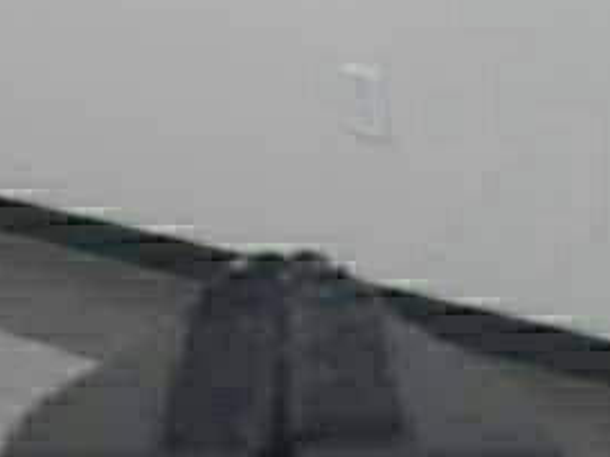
How far apart, point to point, are the point at (408,169) and the point at (142,113)? I need it in metres. -> 0.50 m.
distance from camera to the point at (424,93)? I need it in metres. -> 1.88 m.
Estimate how far from the lens the point at (142,113) is. I need it in metres. -> 2.24 m.
